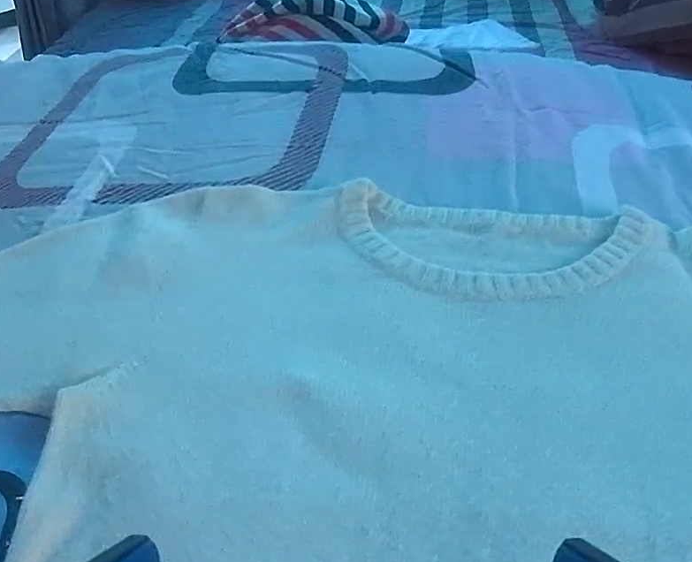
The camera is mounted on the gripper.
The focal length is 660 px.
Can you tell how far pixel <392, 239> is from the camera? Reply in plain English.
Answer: Seen from the camera, pixel <392, 239> lies at a depth of 36.3 centimeters.
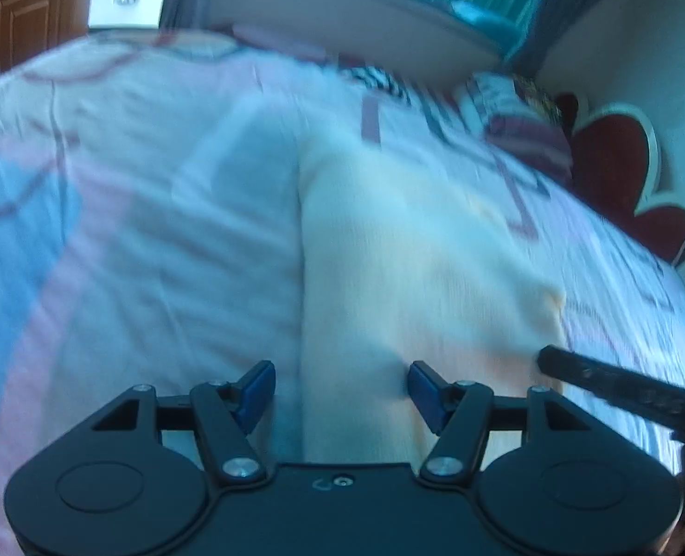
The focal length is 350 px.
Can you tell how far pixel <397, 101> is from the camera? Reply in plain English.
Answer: Seen from the camera, pixel <397, 101> lies at a depth of 51.2 centimeters.
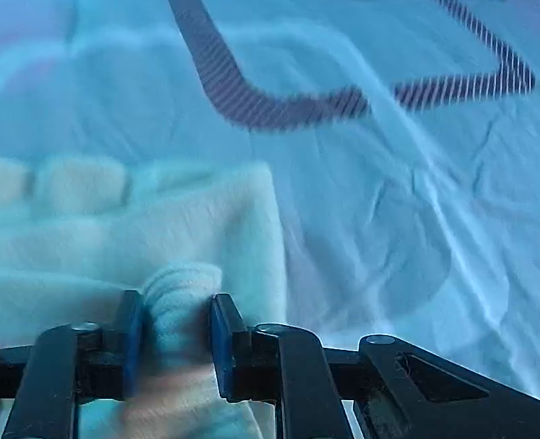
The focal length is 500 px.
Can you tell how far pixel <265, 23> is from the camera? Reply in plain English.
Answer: Seen from the camera, pixel <265, 23> lies at a depth of 33.5 centimeters.
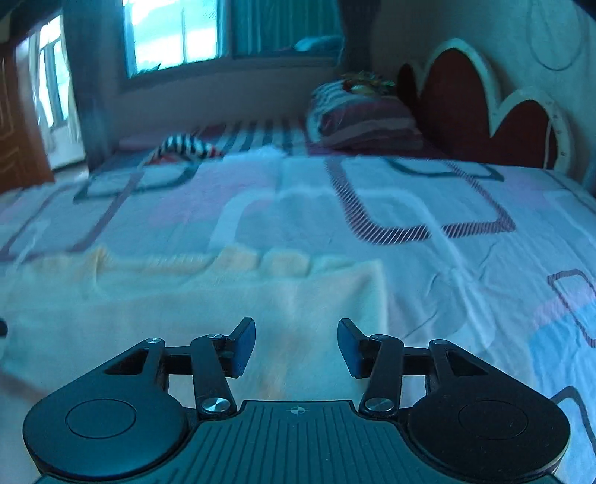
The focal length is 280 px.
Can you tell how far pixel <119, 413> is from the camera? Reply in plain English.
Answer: Seen from the camera, pixel <119, 413> lies at a depth of 4.6 centimeters.
